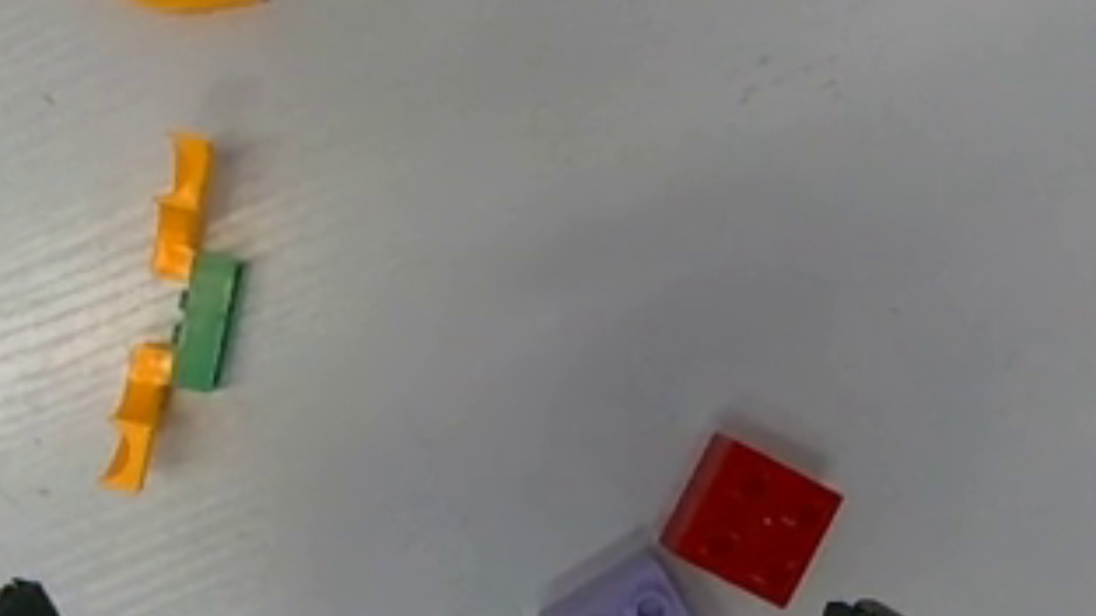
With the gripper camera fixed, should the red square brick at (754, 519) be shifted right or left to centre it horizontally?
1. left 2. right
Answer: 1.
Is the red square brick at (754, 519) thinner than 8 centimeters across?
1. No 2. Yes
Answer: 2.
